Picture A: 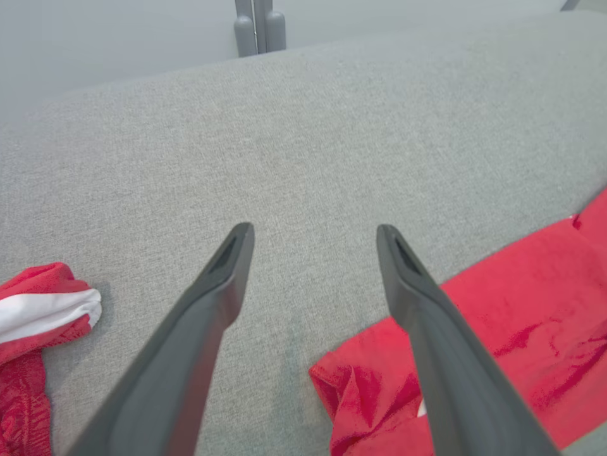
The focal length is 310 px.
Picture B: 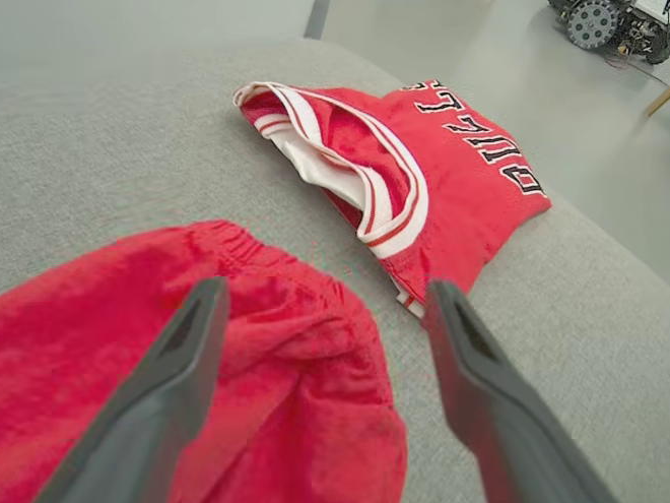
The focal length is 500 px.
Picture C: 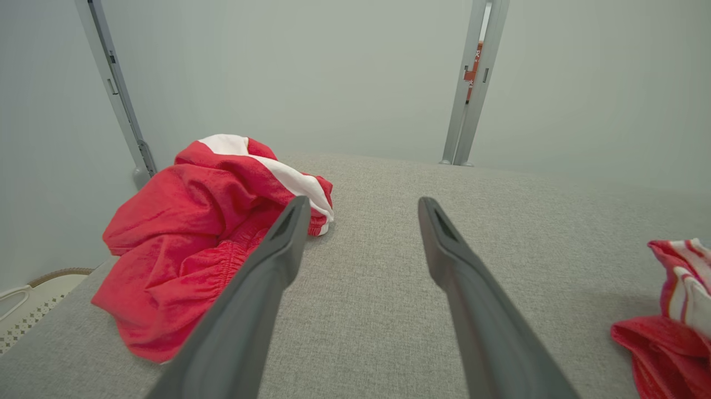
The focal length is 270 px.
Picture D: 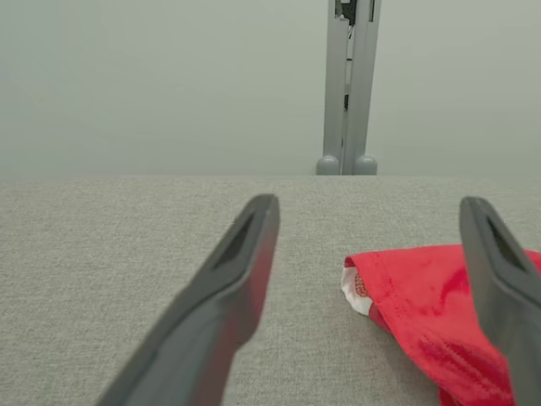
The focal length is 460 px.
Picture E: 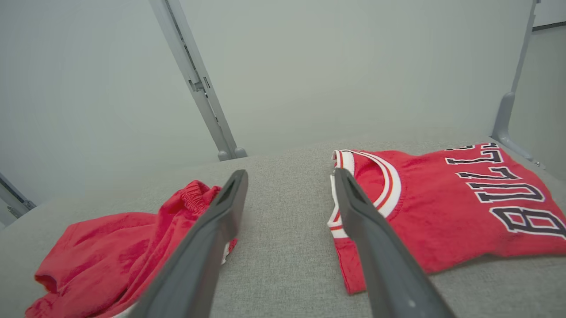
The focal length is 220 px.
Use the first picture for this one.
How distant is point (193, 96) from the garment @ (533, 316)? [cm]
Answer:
about 38.0 cm
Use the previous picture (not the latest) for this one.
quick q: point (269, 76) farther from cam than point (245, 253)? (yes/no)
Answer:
yes
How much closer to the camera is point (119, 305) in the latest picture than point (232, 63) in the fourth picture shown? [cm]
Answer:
51.0 cm
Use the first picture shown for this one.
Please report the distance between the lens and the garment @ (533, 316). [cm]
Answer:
about 23.8 cm
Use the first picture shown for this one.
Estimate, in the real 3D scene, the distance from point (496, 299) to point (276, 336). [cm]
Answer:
about 17.4 cm
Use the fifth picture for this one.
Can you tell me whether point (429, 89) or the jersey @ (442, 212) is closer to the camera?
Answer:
the jersey @ (442, 212)
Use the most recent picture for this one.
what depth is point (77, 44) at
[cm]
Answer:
about 63.8 cm
